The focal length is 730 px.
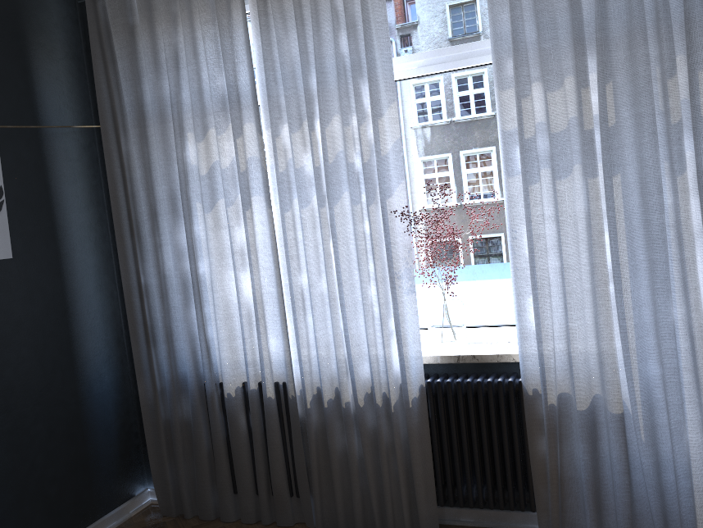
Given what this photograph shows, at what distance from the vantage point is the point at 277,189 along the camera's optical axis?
3.44m

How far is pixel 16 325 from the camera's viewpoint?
135 inches

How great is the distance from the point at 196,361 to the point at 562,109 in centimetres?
217

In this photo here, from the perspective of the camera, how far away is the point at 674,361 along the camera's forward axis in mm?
2837

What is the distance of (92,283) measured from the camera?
3.91 meters

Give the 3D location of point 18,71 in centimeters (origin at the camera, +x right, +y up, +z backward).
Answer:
(-163, 94, -354)

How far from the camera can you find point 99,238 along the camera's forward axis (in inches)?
157

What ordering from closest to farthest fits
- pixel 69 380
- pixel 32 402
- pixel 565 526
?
pixel 565 526
pixel 32 402
pixel 69 380

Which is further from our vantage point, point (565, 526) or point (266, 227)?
point (266, 227)

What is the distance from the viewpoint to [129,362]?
4.13 m

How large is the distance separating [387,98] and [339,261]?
0.76 m

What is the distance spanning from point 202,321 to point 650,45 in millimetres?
2385

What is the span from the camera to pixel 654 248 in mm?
2824

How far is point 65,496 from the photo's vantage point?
362 centimetres

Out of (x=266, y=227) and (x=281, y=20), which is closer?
(x=281, y=20)

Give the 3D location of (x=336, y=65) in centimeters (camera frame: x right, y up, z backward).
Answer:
(-7, 89, -326)

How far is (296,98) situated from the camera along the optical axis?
10.9ft

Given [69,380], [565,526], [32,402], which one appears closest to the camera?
[565,526]

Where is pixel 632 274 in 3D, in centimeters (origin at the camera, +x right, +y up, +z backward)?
(110, -4, -288)

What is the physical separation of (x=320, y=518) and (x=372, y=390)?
708 mm

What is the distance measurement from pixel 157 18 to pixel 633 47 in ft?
7.36

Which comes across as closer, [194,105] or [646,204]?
[646,204]

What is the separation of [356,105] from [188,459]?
2.08 metres
